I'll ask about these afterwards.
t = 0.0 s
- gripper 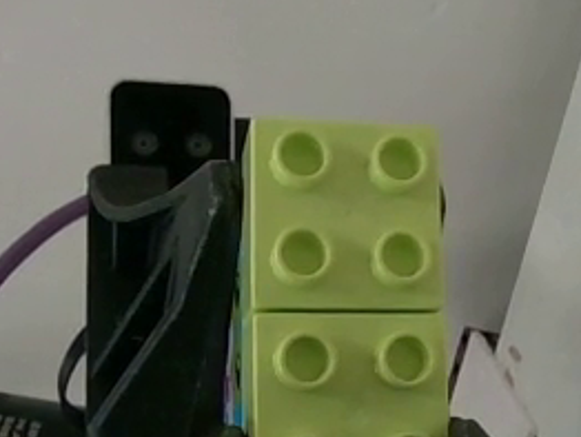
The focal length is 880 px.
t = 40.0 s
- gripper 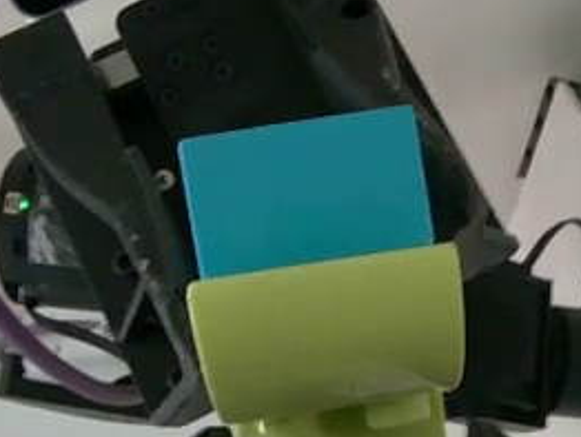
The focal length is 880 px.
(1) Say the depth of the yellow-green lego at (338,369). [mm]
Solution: The yellow-green lego at (338,369) sits about 120 mm away.
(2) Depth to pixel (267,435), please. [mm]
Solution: About 133 mm.
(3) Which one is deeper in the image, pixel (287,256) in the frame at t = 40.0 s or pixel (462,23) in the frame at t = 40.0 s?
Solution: Looks like pixel (462,23) in the frame at t = 40.0 s.
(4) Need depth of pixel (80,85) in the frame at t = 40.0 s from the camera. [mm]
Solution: Around 206 mm.
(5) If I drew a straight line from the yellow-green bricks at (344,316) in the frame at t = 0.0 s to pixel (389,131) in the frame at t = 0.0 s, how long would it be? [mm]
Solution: It's about 32 mm.
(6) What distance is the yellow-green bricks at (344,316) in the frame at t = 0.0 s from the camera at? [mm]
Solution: Around 140 mm.
